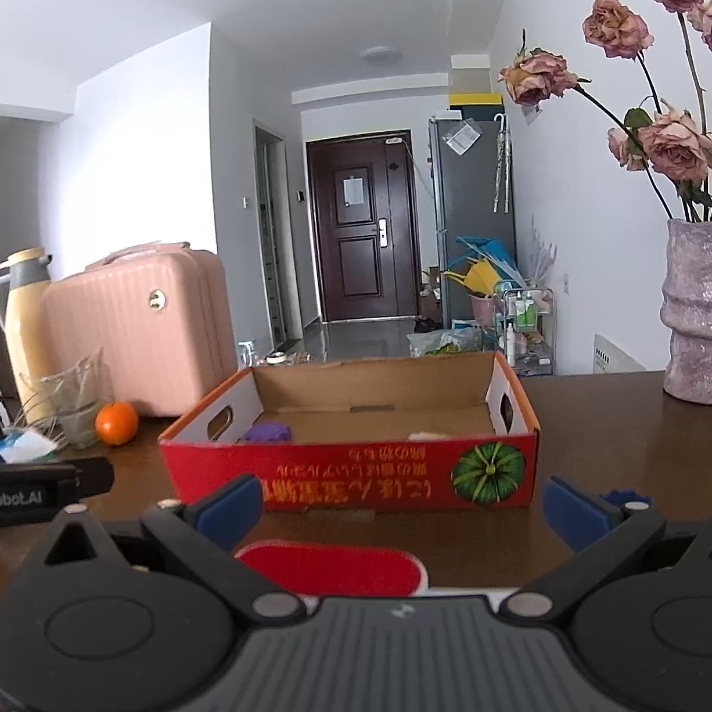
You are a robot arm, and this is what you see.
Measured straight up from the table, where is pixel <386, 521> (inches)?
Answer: 0.0
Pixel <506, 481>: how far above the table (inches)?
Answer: 1.1
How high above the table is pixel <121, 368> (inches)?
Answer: 3.4
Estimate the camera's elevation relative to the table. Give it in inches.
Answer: 8.6
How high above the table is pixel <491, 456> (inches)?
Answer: 2.1
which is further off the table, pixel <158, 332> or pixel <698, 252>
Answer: pixel <698, 252>
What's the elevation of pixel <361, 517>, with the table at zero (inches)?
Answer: 0.0
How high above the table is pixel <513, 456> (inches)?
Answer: 2.1
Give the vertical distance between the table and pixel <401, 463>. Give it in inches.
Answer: 2.0
